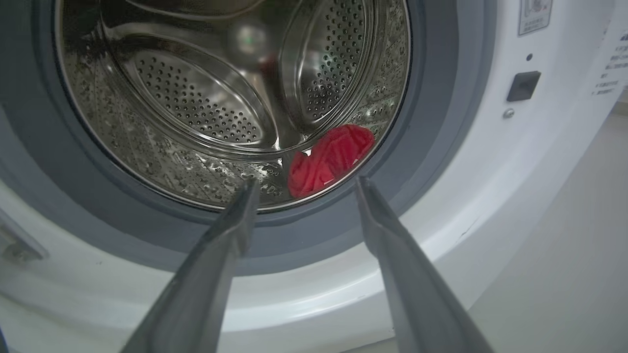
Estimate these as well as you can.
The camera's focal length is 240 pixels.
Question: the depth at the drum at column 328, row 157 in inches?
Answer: About 14.5 inches.

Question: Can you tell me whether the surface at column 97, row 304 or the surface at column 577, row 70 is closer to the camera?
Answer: The surface at column 577, row 70.

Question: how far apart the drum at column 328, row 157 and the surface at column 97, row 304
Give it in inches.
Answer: About 12.4 inches.

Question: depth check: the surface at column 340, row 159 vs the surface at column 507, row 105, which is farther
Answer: The surface at column 340, row 159.

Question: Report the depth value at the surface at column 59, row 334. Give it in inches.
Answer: About 9.0 inches.

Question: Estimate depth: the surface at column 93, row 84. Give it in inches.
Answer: About 15.2 inches.

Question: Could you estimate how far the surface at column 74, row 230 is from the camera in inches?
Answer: About 7.2 inches.

